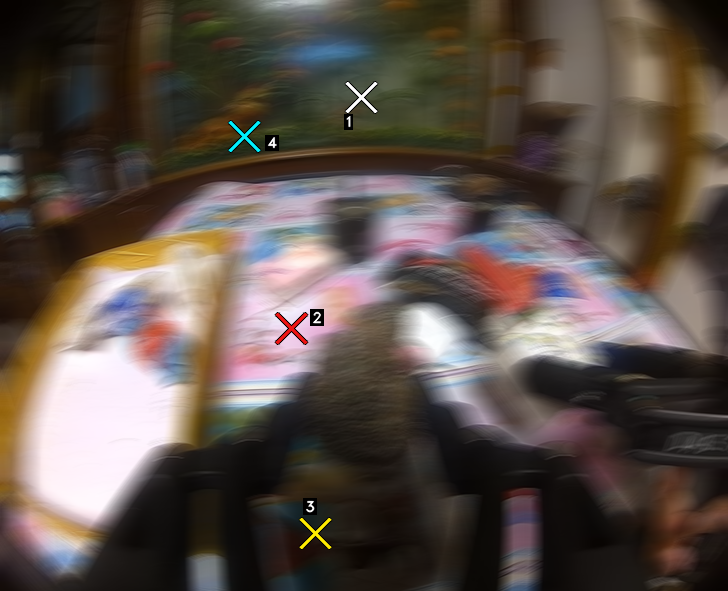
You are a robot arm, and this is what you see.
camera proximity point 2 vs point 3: Point 3.
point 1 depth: 110.0 centimetres.
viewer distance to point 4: 109.0 centimetres.
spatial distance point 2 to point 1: 136.2 centimetres.
